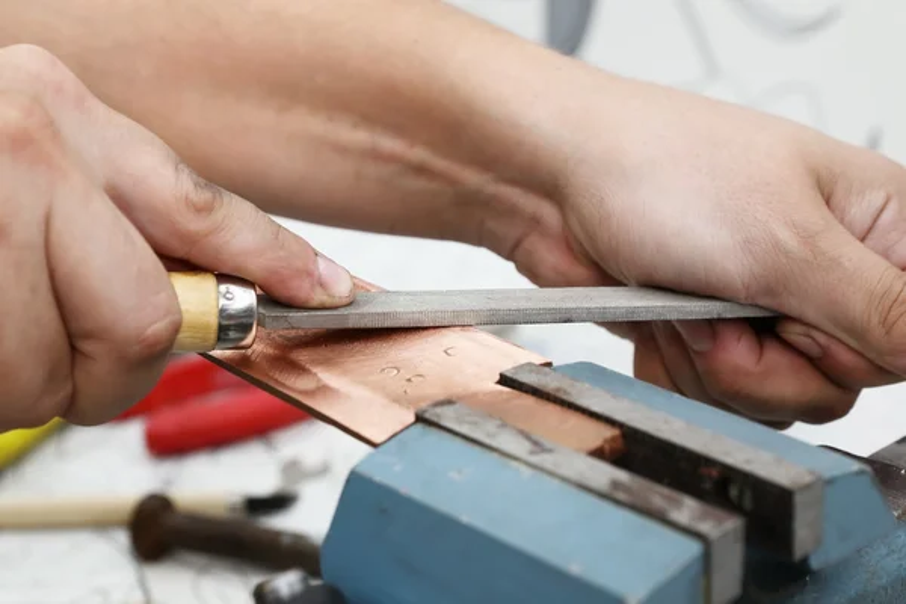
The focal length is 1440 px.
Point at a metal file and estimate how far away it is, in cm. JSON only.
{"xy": [502, 310], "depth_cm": 43.5}
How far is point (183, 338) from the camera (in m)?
0.409
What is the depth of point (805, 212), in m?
0.483
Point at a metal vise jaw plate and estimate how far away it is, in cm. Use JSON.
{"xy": [699, 461], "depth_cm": 34.9}
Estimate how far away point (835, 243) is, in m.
0.474
